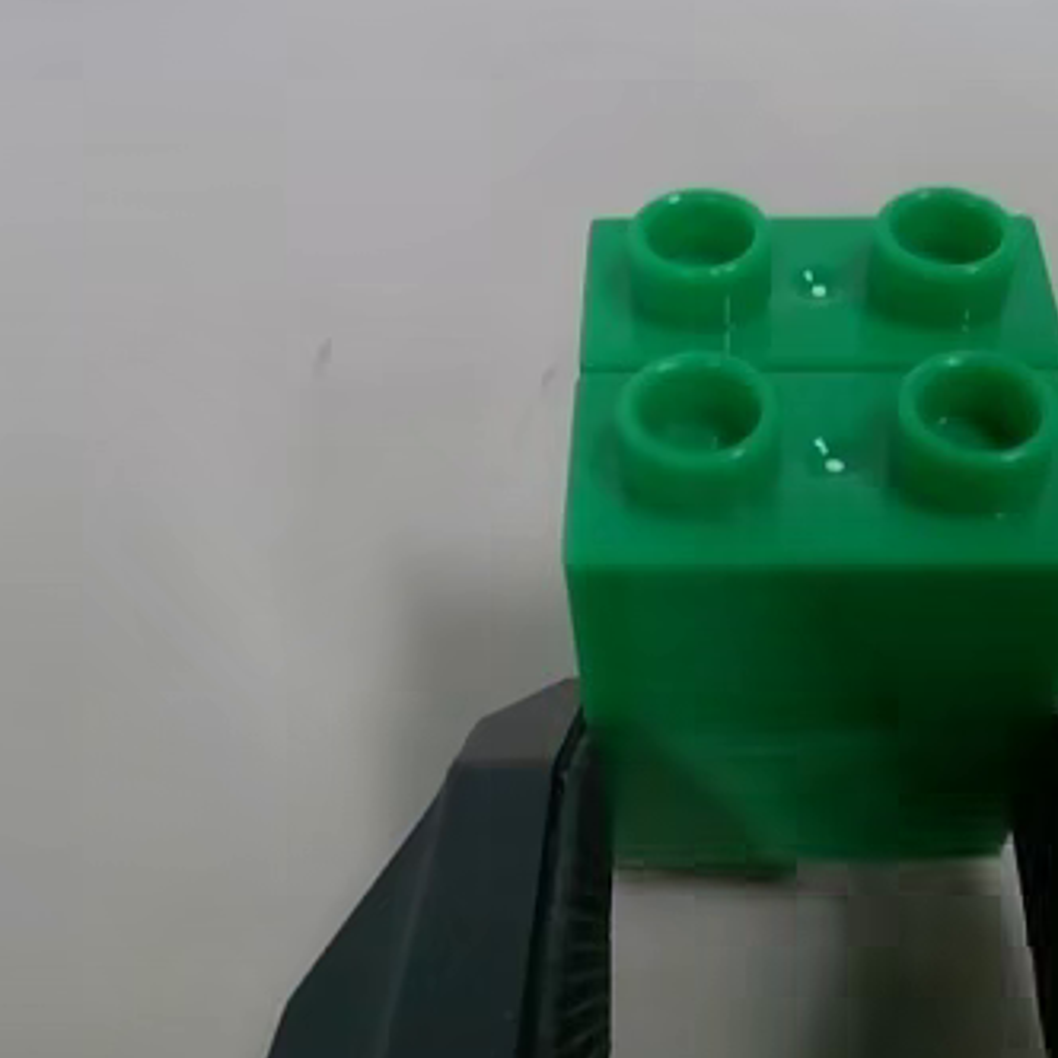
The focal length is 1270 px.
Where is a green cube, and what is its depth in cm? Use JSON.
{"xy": [823, 546], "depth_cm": 7.7}
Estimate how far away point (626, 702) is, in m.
0.086
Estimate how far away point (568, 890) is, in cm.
7.2
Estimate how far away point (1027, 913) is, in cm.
9.4
